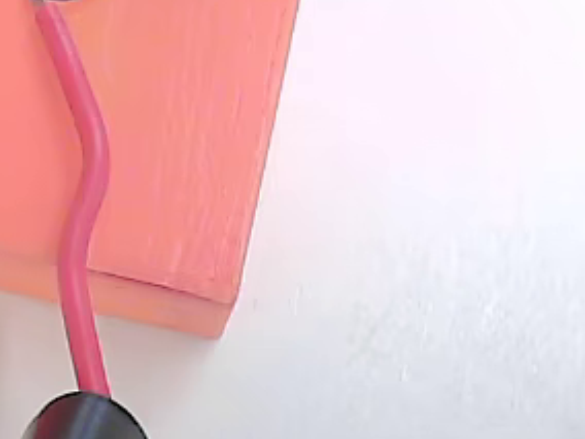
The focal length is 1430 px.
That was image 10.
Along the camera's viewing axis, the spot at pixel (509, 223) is 17.9 cm out.
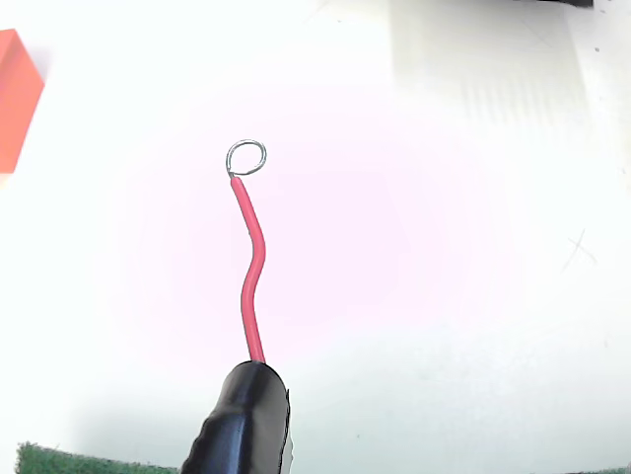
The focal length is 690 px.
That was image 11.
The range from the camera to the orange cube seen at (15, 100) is 26.3 cm.
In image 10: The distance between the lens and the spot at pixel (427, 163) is 18.0 cm.
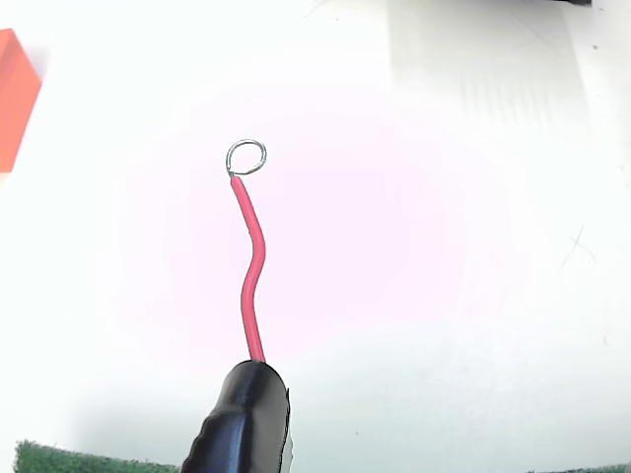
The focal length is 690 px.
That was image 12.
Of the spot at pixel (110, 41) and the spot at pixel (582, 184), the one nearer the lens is the spot at pixel (582, 184).
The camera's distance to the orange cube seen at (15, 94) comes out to 26.4 cm.
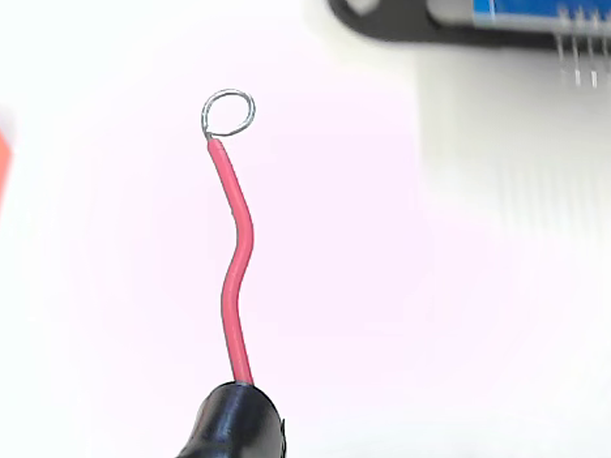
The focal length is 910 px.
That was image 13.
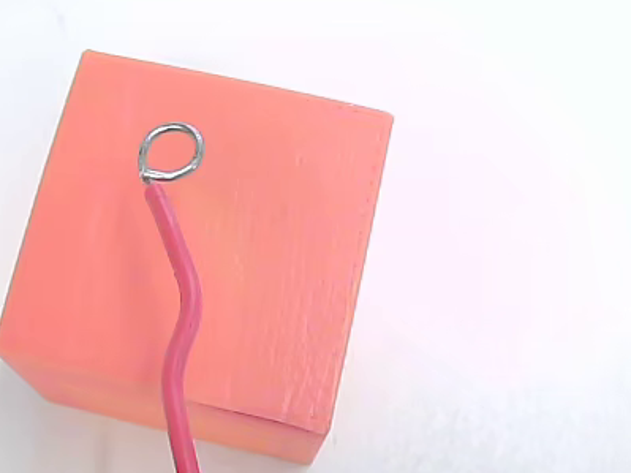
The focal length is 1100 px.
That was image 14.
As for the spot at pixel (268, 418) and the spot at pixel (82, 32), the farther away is the spot at pixel (82, 32).
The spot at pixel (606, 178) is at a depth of 20.6 cm.
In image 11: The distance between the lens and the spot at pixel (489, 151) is 26.7 cm.
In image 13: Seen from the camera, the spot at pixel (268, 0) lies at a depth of 36.7 cm.
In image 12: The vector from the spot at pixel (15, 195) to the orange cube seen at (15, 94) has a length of 4.6 cm.
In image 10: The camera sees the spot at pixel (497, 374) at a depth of 17.6 cm.
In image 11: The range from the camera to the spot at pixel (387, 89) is 28.2 cm.
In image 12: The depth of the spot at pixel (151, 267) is 25.1 cm.
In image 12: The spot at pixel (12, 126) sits 26.5 cm from the camera.
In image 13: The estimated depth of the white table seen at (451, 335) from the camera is 29.7 cm.
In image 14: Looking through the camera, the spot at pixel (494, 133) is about 20.6 cm away.
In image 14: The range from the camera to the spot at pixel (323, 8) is 21.2 cm.
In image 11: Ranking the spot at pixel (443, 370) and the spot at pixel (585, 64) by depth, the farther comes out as the spot at pixel (585, 64).
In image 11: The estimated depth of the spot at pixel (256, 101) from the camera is 28.1 cm.
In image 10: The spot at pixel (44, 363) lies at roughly 16.9 cm from the camera.
